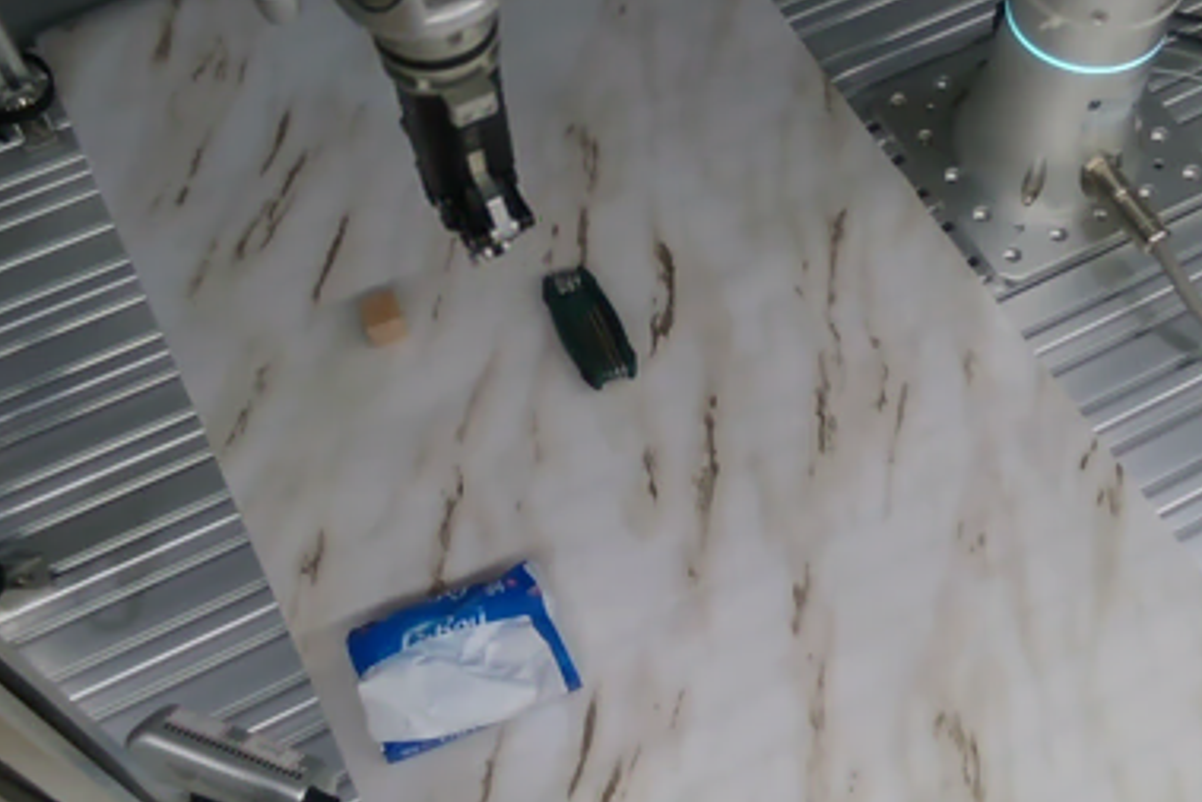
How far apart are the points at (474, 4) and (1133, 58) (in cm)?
55.2
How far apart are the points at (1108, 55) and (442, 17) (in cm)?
54.1
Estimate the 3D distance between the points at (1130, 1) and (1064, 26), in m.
0.052
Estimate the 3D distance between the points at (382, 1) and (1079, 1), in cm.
52.6
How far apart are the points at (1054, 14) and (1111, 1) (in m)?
0.045
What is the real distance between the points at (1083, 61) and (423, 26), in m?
0.539
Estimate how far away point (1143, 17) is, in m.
1.046
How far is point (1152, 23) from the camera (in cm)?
105.9
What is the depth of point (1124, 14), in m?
1.038
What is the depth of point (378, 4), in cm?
74.1
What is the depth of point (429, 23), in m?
0.751
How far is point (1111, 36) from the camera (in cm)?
105.7
